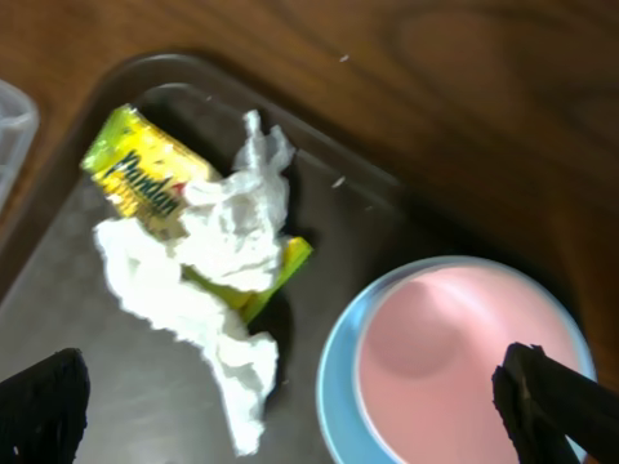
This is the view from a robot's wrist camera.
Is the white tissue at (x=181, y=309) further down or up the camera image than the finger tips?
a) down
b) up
b)
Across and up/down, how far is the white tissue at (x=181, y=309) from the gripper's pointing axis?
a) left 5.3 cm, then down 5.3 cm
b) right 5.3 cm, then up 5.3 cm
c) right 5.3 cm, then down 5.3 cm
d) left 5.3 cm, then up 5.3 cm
a)
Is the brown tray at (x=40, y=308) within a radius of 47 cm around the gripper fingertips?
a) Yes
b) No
a)
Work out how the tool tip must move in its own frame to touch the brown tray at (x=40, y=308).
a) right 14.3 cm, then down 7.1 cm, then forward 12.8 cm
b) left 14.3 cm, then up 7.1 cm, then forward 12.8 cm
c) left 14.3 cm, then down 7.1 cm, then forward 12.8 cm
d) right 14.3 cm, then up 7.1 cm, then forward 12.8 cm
c)
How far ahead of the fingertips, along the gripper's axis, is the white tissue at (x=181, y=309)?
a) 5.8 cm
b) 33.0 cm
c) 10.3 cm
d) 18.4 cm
c)
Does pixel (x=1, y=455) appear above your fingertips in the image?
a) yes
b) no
b)
